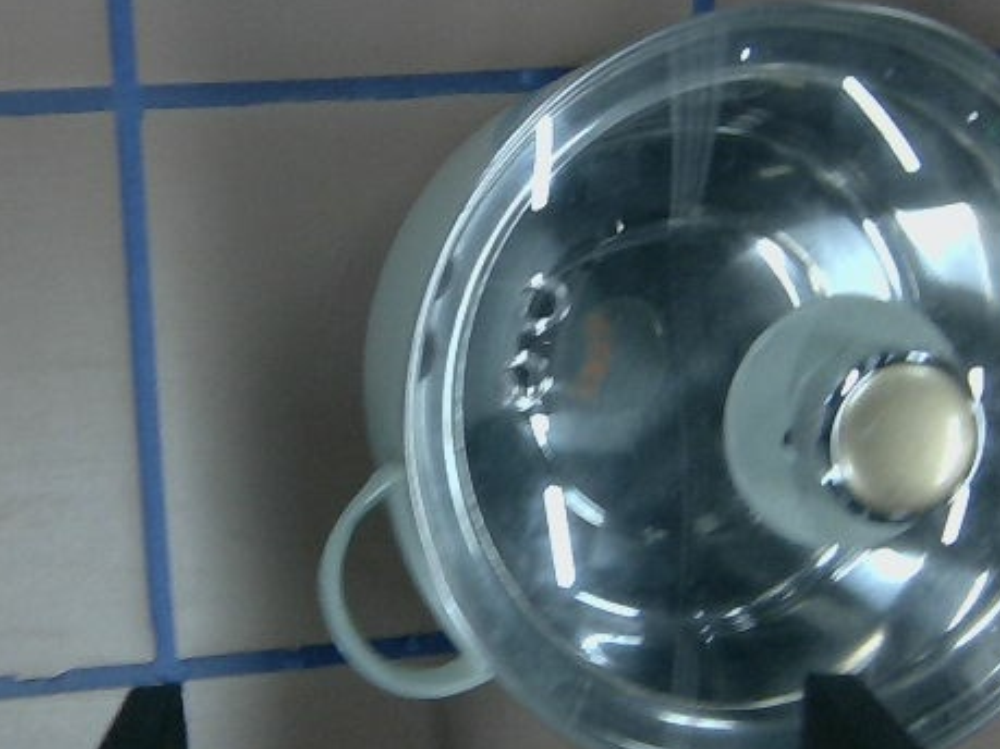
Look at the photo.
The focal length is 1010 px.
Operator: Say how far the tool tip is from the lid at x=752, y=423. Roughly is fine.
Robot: Approx. 20 cm
